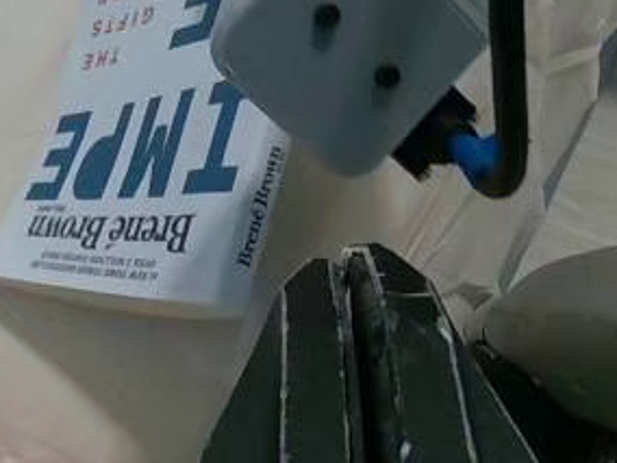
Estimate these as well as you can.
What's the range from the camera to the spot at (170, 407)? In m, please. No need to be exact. about 0.31 m
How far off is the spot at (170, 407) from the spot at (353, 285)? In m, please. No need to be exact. about 0.23 m
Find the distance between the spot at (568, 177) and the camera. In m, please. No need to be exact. about 0.88 m
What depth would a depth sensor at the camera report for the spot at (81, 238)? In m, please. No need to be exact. about 0.33 m
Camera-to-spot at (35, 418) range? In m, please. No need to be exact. about 0.32 m
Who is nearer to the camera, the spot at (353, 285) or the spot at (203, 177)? the spot at (353, 285)
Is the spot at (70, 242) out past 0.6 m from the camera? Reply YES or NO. NO
